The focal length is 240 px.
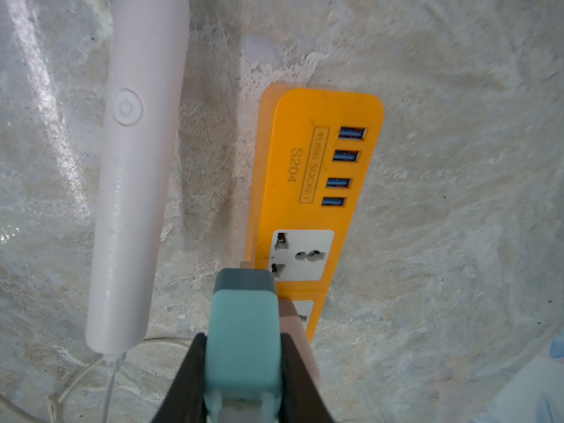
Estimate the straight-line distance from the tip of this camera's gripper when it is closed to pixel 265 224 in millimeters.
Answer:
50

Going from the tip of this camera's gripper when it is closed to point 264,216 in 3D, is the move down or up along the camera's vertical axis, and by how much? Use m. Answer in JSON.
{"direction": "up", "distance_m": 0.048}

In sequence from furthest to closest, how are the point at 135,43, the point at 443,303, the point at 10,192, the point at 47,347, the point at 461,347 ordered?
the point at 461,347 → the point at 443,303 → the point at 47,347 → the point at 10,192 → the point at 135,43

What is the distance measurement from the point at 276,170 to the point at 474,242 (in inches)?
7.61

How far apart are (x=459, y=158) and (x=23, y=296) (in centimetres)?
30.2

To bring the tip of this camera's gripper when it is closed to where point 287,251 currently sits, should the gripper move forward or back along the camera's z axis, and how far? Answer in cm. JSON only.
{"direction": "forward", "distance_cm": 3.1}

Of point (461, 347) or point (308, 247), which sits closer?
point (308, 247)

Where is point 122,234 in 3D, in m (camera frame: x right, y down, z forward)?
(-0.060, 0.008, 0.081)

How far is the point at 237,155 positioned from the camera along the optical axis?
0.130 m

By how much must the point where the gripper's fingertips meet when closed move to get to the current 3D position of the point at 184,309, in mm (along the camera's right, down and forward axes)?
(-62, 21, 81)

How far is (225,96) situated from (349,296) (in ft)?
0.580

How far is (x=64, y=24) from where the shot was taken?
0.284ft

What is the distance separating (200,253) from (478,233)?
21.3cm

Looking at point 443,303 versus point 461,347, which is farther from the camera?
point 461,347

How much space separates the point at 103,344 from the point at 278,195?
0.316 ft

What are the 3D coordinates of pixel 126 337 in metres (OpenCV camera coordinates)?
(-0.067, 0.051, 0.093)

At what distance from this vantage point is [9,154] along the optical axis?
10.0 centimetres

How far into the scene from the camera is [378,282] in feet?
0.696

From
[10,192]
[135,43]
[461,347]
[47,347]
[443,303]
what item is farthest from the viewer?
[461,347]

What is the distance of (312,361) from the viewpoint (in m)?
0.105

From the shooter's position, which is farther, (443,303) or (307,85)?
(443,303)

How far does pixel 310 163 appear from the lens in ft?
0.354

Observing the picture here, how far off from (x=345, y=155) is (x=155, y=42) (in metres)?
0.084

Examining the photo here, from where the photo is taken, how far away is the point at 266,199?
110 mm

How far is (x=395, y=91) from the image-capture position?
139 mm

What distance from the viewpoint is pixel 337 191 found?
0.382 feet

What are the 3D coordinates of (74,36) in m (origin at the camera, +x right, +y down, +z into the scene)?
(-0.089, -0.070, 0.089)
